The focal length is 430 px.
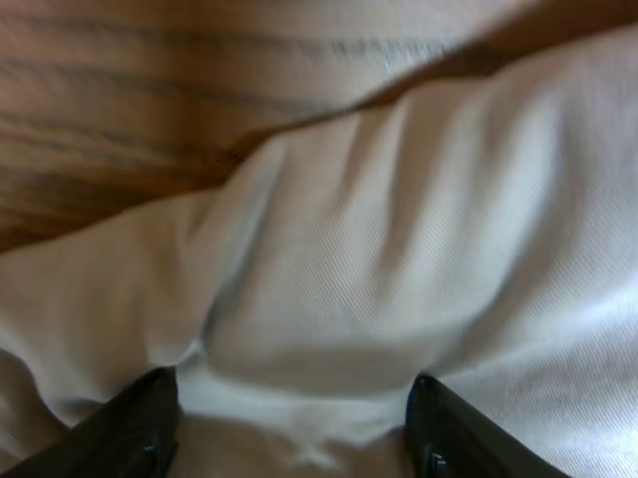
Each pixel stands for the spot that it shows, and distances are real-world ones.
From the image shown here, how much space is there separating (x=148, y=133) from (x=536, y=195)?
7.7 cm

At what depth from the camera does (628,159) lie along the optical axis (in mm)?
79

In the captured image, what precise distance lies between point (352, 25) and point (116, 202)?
61mm

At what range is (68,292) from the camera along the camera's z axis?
0.087 m

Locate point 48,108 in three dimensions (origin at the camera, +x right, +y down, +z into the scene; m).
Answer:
(-0.054, -0.026, 0.083)

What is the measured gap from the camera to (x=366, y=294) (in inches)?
3.37

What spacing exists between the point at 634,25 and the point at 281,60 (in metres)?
0.065

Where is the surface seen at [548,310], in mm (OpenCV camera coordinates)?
(44, 14, 85)

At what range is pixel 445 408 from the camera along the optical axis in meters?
0.077

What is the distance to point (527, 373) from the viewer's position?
0.091 metres

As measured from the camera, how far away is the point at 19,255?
88 mm

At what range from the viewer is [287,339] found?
87 mm

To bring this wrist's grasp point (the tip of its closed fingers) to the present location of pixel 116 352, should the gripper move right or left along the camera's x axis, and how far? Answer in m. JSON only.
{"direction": "left", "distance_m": 0.036}

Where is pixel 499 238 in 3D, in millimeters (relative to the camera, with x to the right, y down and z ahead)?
(34, 0, 84)

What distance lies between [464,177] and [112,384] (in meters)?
0.083

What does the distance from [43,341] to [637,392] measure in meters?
0.123

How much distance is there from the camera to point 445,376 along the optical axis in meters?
0.093

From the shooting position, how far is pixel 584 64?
79mm

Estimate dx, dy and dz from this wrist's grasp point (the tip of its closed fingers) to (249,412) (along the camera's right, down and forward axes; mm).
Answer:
(-9, 6, 3)

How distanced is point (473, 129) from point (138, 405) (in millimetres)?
78

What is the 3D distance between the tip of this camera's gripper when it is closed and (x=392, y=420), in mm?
25
